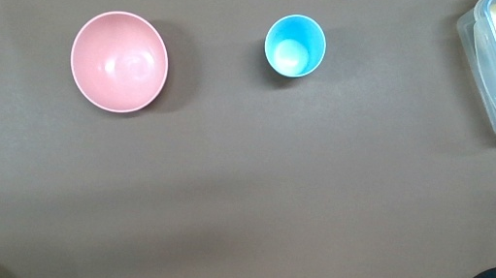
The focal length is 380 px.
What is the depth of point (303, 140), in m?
0.569
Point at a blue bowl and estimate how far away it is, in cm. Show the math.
Position in the image: (294, 39)
Endpoints: (295, 15), (295, 77)
Apparent span = 77 - 15 = 62 px
Actual span ≈ 8.6 cm
Depth = focal length * actual span / apparent span = 380 * 8.6 / 62 = 52.7 cm
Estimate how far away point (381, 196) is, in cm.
57.6
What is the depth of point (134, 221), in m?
0.596
